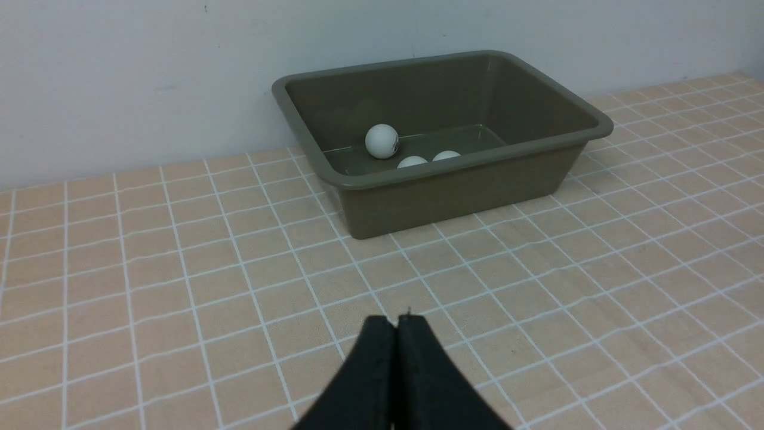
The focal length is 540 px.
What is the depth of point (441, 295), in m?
0.470
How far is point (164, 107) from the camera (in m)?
0.583
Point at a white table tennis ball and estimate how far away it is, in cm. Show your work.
Position in the image: (383, 135)
Edge pixels: (382, 124), (382, 158)
Apparent span = 158 − 124 = 34 px
Real span ≈ 3.9 cm
Depth = focal length × real span ÷ apparent span = 540 × 3.9 ÷ 34 = 61.9 cm
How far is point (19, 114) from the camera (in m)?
0.535
